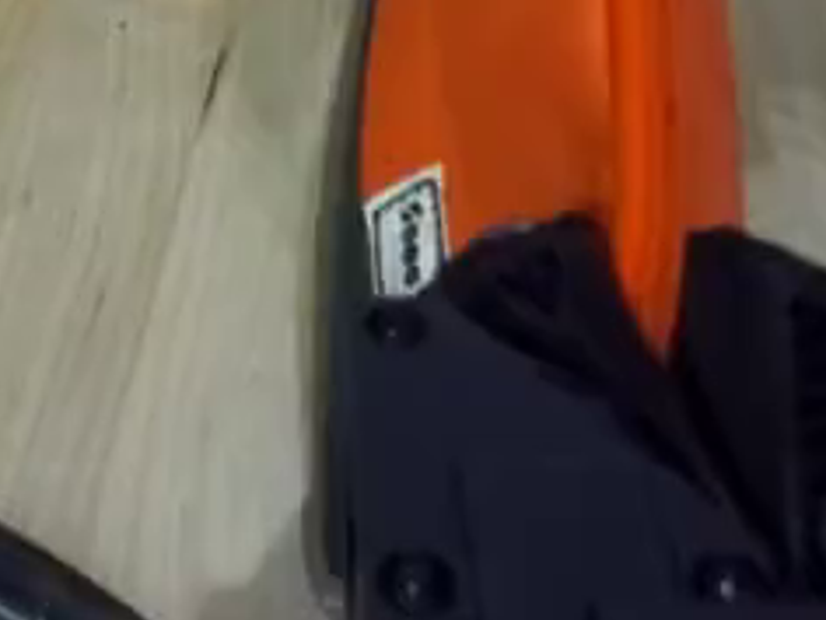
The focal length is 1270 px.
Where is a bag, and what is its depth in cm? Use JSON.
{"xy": [558, 1], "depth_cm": 22.2}
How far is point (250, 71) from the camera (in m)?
0.326
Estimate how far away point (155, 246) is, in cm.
28.6
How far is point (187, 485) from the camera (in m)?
0.250
